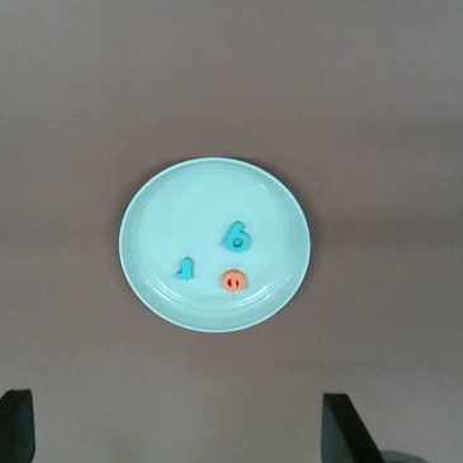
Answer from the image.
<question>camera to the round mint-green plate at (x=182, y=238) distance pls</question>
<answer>Approximately 53.1 centimetres.</answer>
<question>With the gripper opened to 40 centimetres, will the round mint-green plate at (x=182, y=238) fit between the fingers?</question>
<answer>yes</answer>
